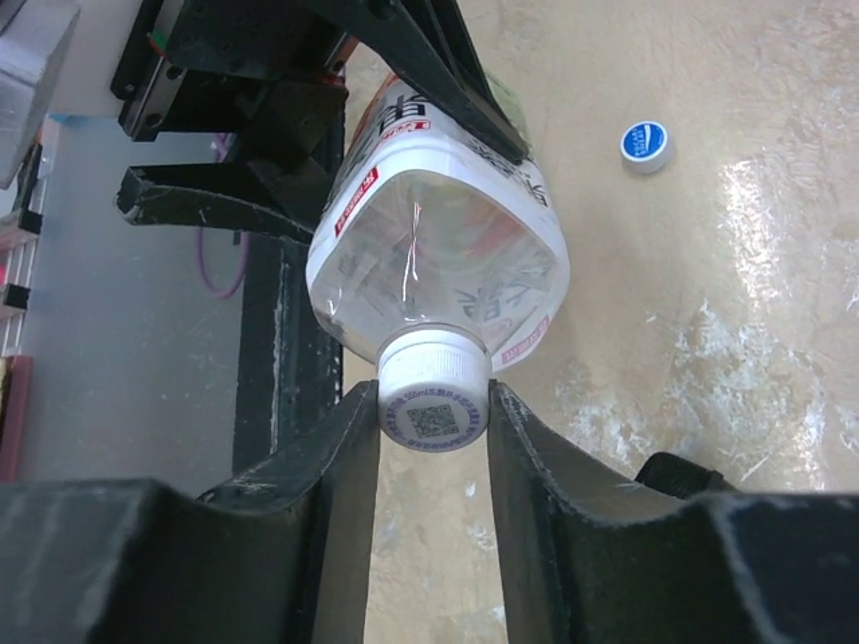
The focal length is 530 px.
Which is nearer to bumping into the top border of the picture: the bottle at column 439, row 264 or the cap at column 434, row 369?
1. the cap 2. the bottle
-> 2
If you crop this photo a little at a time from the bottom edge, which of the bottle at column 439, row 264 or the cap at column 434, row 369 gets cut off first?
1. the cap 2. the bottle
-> 1
